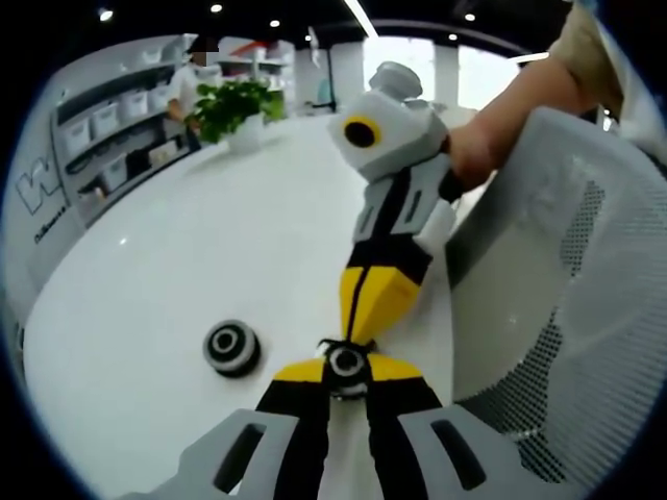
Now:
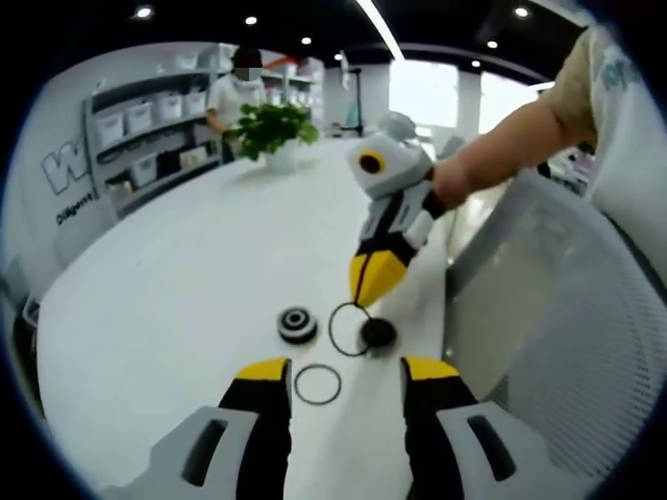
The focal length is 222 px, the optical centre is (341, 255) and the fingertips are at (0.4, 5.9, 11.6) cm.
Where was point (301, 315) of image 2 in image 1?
[233, 336]
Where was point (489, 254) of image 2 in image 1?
[497, 234]
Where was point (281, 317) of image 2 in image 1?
[209, 338]
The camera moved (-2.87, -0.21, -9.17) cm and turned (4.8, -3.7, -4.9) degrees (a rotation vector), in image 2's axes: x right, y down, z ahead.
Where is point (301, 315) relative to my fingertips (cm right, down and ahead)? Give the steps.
Same point in image 1: (233, 336)
Lens distortion: too large to triangulate
Estimated depth: about 22.7 cm
Right of the camera: about -4.2 cm
Down from the camera: about 6.4 cm
From the fingertips = (right, down, depth) - fingertips = (-4.2, 6.4, 22.7) - (0.4, 5.9, 11.6) = (-4.6, 0.5, 11.1) cm
Between the fingers? no
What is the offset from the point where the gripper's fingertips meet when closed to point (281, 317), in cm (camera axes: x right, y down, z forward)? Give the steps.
Same point in image 1: (209, 338)
Lens distortion: too large to triangulate
Estimated depth: about 22.7 cm
Right of the camera: about -6.4 cm
Down from the camera: about 6.6 cm
From the fingertips = (right, down, depth) - fingertips = (-6.4, 6.6, 22.7) - (0.4, 5.9, 11.6) = (-6.8, 0.7, 11.1) cm
Between the fingers? no
